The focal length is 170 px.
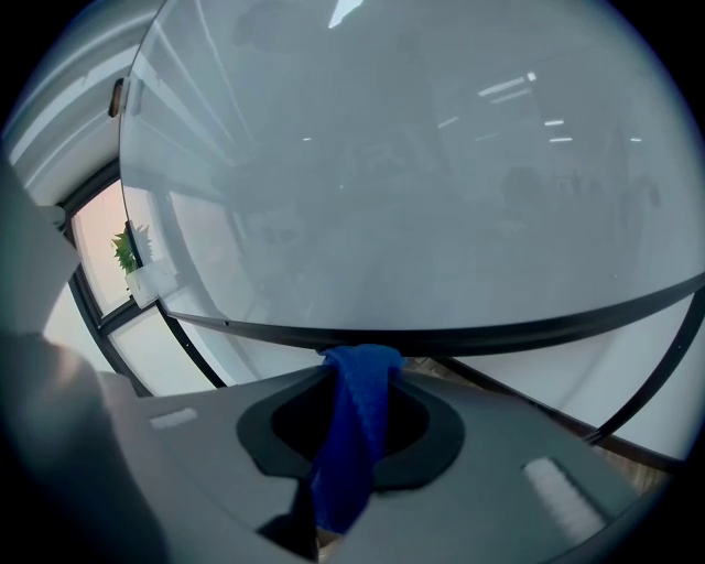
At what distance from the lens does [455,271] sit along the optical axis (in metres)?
0.08

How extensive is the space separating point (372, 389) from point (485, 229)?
10.5 cm

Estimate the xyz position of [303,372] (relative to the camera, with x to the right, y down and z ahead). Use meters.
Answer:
(-0.029, 0.054, 0.087)

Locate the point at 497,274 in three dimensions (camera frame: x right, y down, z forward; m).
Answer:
(0.077, -0.003, 0.073)

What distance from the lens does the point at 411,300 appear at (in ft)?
0.31

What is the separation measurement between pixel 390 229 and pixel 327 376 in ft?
0.29

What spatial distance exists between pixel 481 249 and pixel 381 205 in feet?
0.19

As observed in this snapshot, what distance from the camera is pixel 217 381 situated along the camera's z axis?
1.568 feet

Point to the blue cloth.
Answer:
(353, 436)

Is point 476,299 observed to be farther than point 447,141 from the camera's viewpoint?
Yes

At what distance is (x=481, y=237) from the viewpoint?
70 mm

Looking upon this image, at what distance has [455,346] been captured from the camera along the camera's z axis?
0.09m

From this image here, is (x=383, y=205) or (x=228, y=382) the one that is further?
(x=228, y=382)

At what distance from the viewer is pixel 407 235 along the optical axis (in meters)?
0.08

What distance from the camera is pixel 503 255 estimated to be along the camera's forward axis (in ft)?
0.22

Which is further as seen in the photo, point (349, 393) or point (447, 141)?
point (349, 393)

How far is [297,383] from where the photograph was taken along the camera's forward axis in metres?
0.07

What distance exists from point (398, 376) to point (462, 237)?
8.4 cm
